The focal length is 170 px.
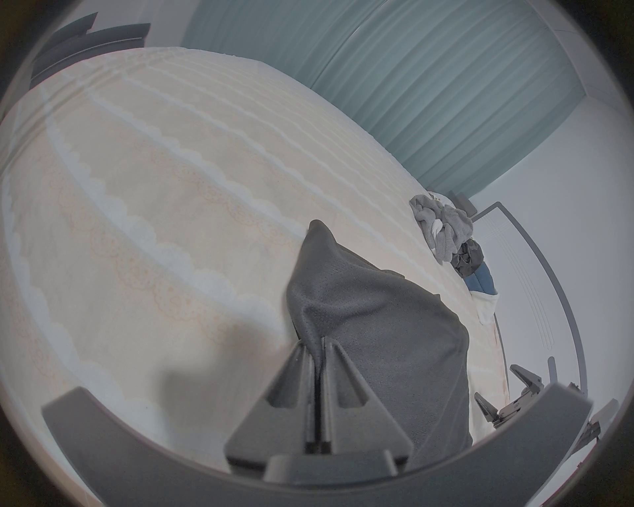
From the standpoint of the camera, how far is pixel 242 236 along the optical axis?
0.370ft

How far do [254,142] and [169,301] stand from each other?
0.19m

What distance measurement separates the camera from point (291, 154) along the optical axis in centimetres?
20.5

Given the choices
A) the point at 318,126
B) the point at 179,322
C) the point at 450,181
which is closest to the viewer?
the point at 179,322

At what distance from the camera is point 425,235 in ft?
1.22

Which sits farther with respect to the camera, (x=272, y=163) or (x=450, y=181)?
(x=450, y=181)

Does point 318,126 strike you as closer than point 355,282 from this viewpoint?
No

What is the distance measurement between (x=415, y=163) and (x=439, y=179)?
292 mm

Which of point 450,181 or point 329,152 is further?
point 450,181

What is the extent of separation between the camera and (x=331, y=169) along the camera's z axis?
0.818 ft

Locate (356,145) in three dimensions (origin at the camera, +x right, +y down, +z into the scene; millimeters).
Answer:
(126, -336, 469)

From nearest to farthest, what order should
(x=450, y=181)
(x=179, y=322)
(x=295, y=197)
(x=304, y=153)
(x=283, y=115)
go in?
(x=179, y=322) → (x=295, y=197) → (x=304, y=153) → (x=283, y=115) → (x=450, y=181)

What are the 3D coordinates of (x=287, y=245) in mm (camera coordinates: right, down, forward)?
(-22, -6, 131)

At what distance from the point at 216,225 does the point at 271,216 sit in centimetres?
4.5

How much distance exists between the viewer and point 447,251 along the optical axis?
34.1 cm

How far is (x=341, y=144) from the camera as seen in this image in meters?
0.37

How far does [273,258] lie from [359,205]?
0.556ft

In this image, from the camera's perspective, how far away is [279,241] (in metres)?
0.13

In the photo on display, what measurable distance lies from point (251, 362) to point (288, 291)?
0.05 metres

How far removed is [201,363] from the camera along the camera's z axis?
65mm

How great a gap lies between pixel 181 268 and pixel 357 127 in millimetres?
1020

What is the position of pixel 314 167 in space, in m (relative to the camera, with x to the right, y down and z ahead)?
(-0.002, -0.120, 0.222)

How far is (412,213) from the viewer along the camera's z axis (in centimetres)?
42.0
